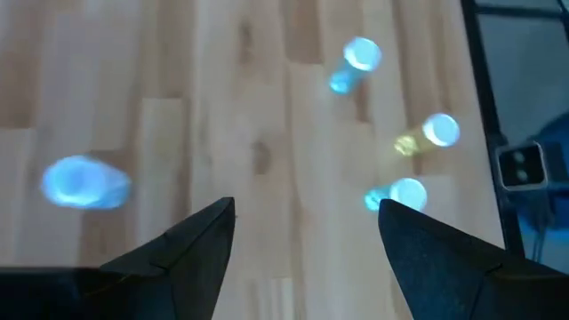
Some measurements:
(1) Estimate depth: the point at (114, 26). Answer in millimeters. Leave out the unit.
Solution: 274
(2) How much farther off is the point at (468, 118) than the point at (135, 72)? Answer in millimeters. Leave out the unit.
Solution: 54
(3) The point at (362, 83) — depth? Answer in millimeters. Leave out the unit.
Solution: 308
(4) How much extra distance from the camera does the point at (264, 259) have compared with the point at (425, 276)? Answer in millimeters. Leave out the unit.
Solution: 179
